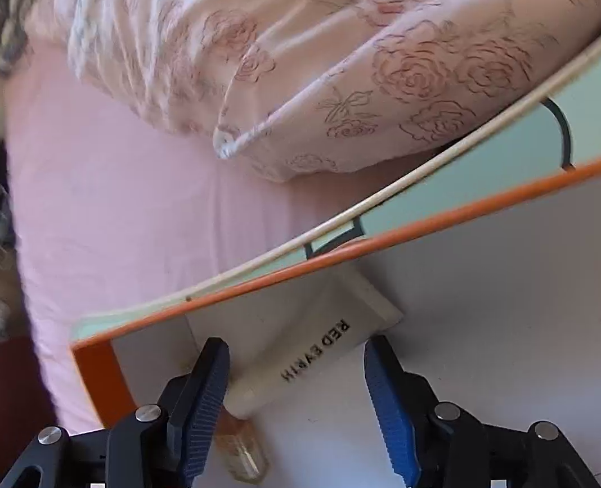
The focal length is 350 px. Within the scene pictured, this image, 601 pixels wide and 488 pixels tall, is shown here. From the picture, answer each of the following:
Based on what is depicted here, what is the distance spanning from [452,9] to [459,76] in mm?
28

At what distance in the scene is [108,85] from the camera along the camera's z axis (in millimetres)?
283

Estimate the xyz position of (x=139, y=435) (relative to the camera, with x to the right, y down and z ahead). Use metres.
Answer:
(-0.036, 0.043, 0.063)

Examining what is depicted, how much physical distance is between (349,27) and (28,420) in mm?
2011

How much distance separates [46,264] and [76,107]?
0.406 metres

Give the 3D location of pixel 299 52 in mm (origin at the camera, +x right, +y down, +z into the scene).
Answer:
(0, -94, 152)

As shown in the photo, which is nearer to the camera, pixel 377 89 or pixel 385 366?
pixel 385 366

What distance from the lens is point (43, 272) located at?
0.718m

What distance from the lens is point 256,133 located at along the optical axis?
0.187 meters

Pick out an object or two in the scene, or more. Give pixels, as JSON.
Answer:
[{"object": "small clear amber-tinted bottle", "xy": [247, 453]}, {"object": "cream tube", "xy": [319, 353]}]

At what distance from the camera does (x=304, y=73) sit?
0.508 ft

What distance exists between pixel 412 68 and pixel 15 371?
1.926 m

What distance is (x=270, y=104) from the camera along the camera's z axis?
17.3 cm

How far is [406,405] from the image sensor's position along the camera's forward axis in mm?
76

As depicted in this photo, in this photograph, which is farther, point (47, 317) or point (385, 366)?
point (47, 317)

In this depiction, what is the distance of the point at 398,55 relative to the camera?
0.121m

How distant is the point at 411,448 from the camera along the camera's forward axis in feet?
0.210

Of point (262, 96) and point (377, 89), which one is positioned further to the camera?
point (262, 96)
